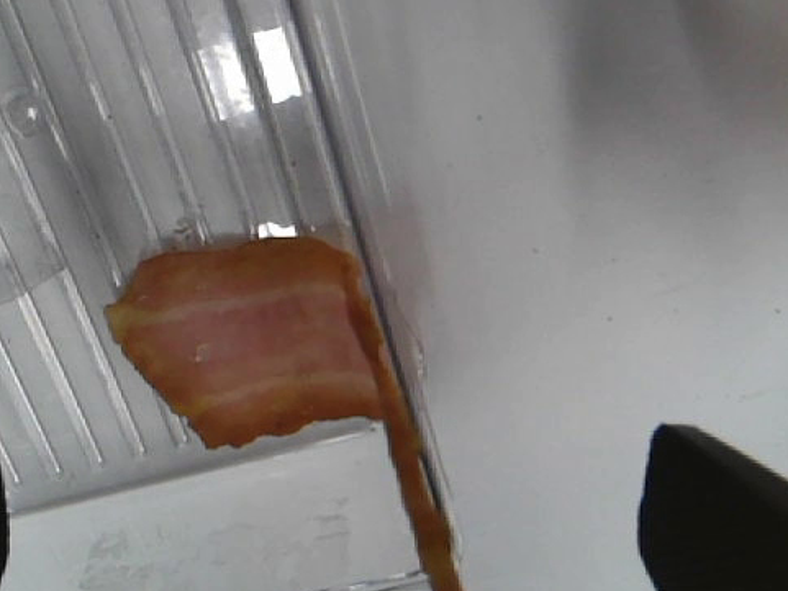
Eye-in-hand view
bacon (x, y): (254, 344)
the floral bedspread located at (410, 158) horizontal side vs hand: Not found
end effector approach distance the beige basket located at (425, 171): Not found
